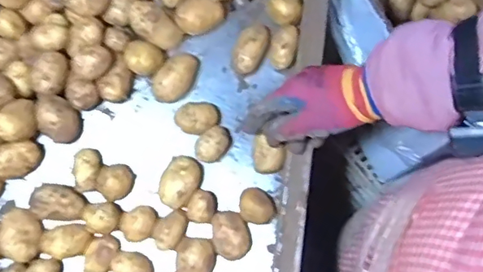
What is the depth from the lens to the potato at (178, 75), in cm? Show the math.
Edge pixels: (195, 56), (157, 100)
True size across the line of sight ≈ 7.2 cm
Apparent size = sqrt((195 - 157)^2 + (100 - 56)^2) = 58 px
Focal length ≈ 510 px
Distance from the camera = focal length * true size / apparent size = 510 * 7.2 / 58 = 63.3 cm
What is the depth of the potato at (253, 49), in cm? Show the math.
Edge pixels: (261, 24), (239, 74)
True size across the line of sight ≈ 6.9 cm
Apparent size = sqrt((261 - 239)^2 + (74 - 24)^2) = 55 px
Distance from the camera = focal length * true size / apparent size = 510 * 6.9 / 55 = 64.0 cm
